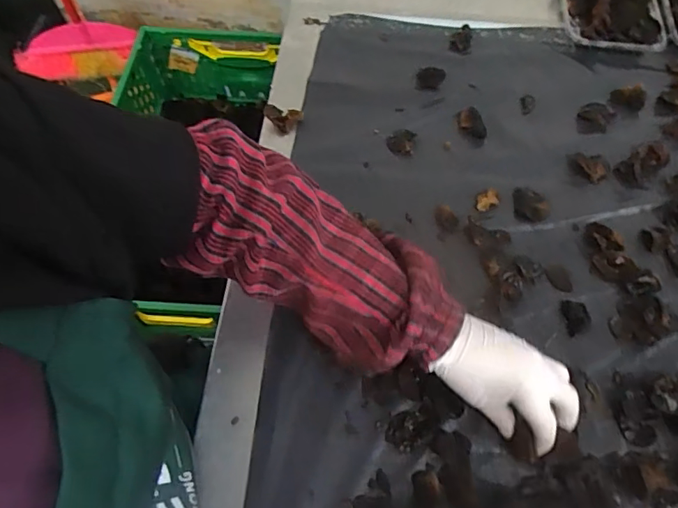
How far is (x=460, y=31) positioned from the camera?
659 mm

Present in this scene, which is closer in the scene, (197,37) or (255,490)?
(255,490)

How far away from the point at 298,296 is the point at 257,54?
2.610 ft

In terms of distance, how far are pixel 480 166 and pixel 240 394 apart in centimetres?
35.0

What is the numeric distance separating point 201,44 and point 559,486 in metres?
1.039

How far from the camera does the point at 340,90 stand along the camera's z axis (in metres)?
0.609

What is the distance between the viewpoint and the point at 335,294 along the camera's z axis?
1.272 ft

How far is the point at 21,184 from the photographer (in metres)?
0.199

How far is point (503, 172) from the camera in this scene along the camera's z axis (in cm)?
56.1

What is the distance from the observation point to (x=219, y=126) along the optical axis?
376 mm

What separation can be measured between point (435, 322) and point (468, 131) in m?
0.292

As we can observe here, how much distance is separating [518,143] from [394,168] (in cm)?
14.9

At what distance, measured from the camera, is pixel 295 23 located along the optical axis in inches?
27.08

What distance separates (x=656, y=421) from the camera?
435mm

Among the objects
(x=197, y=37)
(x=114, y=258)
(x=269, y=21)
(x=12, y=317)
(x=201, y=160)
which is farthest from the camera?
(x=269, y=21)

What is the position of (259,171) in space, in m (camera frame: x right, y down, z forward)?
(-0.060, -0.063, 0.384)

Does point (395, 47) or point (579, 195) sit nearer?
point (579, 195)

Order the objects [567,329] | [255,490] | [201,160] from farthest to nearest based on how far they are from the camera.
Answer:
[567,329] > [255,490] > [201,160]

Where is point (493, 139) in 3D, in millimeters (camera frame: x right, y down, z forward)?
(182, -136, 586)

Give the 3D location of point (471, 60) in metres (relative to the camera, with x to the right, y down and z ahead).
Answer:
(0.173, -0.253, 0.647)

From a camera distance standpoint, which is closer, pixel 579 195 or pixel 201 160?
pixel 201 160

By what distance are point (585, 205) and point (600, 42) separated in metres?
0.249

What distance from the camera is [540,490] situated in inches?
16.22
